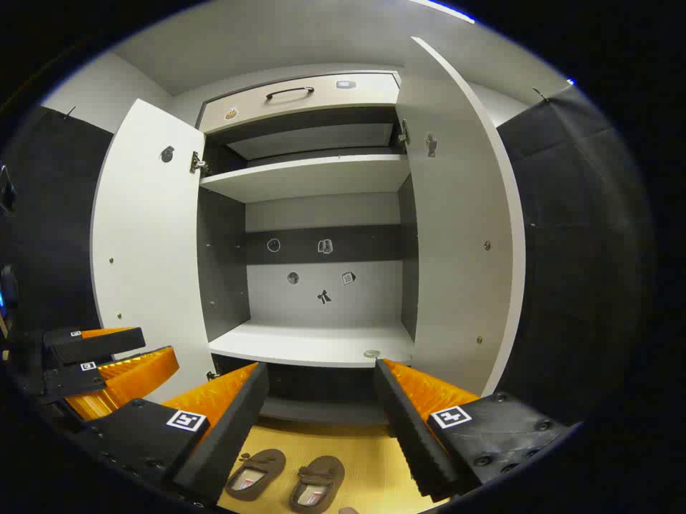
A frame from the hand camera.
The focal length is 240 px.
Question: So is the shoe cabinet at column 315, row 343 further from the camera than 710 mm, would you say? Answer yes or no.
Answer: no

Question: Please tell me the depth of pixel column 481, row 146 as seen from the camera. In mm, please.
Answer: About 161 mm from the camera.

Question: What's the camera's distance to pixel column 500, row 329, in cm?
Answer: 15.4 cm from the camera.

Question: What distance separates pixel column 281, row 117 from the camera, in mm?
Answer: It's 440 mm away.

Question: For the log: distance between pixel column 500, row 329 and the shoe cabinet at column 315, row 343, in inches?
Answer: Best guess: 17.3 in.

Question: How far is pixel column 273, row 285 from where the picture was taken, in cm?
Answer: Its depth is about 71.5 cm.

